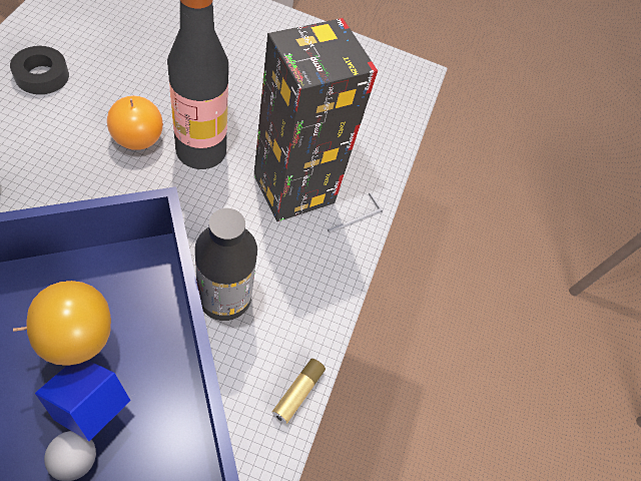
Q1. Work out how far the spot at (x=196, y=318) is from the camera's viewpoint. (Unit: centimetres)
A1. Estimated at 50.7 cm.

Q2. Work out how far the ball at (x=69, y=456) is from the battery at (x=298, y=391). (Unit: centimetres)
A2. The distance is about 20.2 cm.

Q3. Please report the distance between the lens and the hex key at (x=359, y=217). (Unit: centimetres)
A3. Estimated at 67.3 cm.

Q4. Give the range difference of the spot at (x=66, y=227) relative to the ball at (x=69, y=456). (Unit: centimetres)
A4. by 9.3 cm

Q5. Tell me how far into the scene the battery at (x=298, y=391) sits, measured from the camera. (Unit: centimetres)
A5. Roughly 54.7 cm.

Q6. What is the distance between the camera and the spot at (x=117, y=345)? (Unit: centimetres)
A6. Depth: 55.6 cm.

Q7. Using depth, how far is the hex key at (x=359, y=217) from the spot at (x=117, y=345)? (Unit: centimetres)
A7. That's roughly 29.7 cm.

